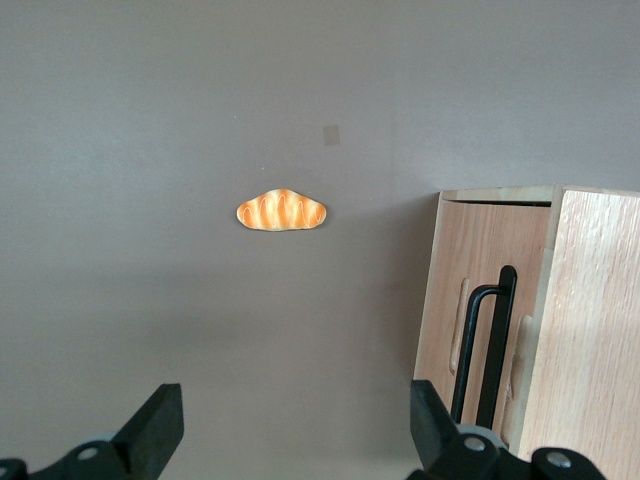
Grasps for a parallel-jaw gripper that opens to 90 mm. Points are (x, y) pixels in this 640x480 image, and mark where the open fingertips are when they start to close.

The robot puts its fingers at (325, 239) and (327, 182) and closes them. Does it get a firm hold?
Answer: No

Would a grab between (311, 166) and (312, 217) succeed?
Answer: No

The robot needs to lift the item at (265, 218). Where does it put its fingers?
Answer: [[281, 183], [283, 235]]

